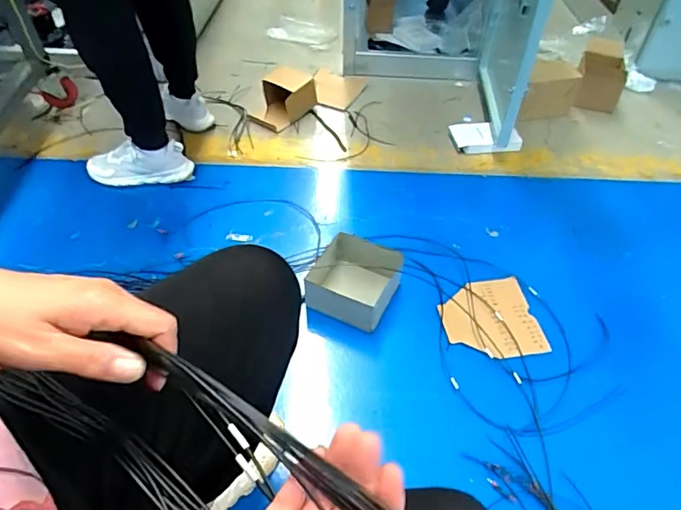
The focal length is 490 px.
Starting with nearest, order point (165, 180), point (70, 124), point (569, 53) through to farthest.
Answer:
point (165, 180)
point (70, 124)
point (569, 53)

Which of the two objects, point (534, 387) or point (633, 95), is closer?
point (534, 387)

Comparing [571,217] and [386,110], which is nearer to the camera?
[571,217]

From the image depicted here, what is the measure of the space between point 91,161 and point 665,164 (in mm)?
1513

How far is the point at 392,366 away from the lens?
3.002 ft

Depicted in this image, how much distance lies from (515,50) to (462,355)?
103.0 cm

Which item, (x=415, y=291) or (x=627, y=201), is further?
(x=627, y=201)

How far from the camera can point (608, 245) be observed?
113.2cm

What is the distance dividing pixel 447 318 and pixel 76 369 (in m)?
0.767

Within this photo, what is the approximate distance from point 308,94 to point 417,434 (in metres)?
0.982

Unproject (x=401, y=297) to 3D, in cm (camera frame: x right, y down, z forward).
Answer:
(12.8, 8.8, 100.3)

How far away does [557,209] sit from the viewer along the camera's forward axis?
47.59 inches

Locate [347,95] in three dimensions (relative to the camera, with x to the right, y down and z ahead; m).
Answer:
(0.025, -0.503, 1.536)

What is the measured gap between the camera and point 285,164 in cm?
130.2

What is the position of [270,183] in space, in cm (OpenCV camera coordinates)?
(-17.7, -18.2, 125.9)

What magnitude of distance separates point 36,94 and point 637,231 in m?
1.638

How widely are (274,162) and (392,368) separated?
2.178 feet

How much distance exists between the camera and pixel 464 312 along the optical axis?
973mm

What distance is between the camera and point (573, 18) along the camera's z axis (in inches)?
80.24

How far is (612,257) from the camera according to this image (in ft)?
3.659

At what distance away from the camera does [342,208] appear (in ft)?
3.986

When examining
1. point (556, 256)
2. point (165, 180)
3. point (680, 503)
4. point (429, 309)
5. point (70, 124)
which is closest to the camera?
point (680, 503)

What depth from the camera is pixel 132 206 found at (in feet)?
4.001
